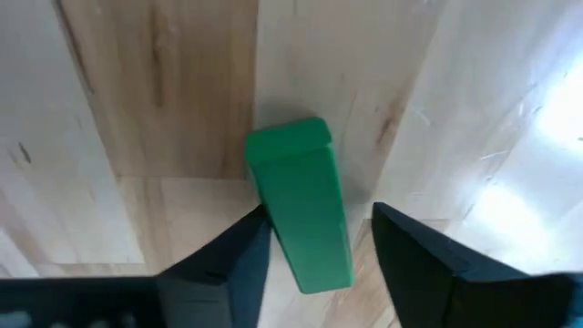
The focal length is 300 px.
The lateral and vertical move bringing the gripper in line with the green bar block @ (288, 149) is 1.3 centimeters to the left and 3.2 centimeters up.
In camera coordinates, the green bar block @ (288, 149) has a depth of 7.8 centimeters.
